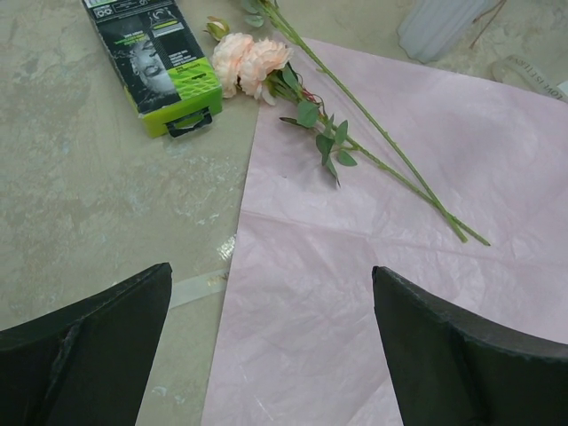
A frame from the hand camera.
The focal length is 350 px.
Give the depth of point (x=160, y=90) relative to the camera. 0.38 m
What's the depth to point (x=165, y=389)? 0.36 m
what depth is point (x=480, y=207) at 0.48 m
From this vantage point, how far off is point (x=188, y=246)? 0.40 m
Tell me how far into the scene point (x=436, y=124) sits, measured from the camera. 0.50 m
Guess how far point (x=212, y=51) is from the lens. 0.46 m
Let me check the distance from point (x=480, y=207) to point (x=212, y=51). 0.43 m
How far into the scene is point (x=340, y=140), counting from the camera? 0.45 m
